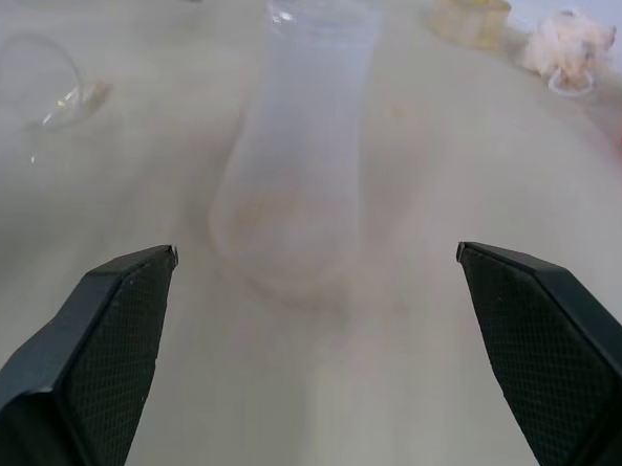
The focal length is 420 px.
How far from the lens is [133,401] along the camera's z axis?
0.235 ft

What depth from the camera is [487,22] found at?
59.6cm

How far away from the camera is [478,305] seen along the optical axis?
96mm

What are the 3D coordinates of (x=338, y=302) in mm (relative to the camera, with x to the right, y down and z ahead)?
(15, 40, 238)

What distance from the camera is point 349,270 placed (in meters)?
0.256

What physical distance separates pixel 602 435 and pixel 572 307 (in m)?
0.019

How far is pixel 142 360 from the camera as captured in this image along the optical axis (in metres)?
0.076

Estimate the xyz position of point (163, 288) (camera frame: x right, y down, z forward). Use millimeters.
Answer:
(-34, 13, 93)

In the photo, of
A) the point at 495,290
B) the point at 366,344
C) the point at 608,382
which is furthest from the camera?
the point at 366,344

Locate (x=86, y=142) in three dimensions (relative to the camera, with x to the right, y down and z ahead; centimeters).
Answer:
(-16.9, -6.8, 30.6)

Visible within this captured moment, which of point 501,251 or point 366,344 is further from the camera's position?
point 366,344

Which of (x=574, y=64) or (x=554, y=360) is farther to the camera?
(x=574, y=64)

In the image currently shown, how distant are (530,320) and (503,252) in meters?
0.021

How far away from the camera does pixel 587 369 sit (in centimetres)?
6.2

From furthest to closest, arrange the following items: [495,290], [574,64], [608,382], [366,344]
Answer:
[574,64]
[366,344]
[495,290]
[608,382]

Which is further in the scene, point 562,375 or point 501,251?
point 501,251

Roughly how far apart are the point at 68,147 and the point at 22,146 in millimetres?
31

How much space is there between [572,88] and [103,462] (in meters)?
0.647

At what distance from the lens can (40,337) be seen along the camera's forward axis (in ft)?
0.197

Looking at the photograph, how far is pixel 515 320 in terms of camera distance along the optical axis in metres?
0.079

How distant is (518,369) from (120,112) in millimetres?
348

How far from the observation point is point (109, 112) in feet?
1.099

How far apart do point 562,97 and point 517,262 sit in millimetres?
553
